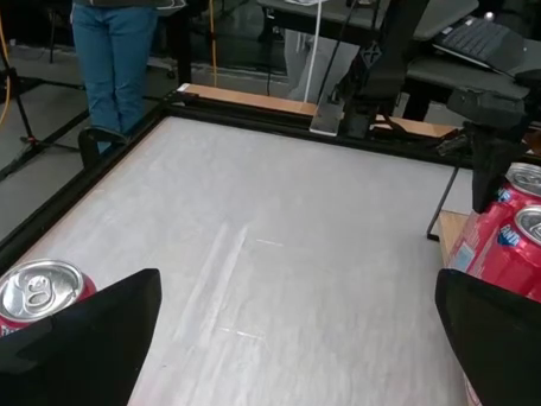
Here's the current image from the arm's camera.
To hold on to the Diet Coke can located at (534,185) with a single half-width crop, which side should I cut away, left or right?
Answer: Left
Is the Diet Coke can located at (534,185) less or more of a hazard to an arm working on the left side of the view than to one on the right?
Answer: Less
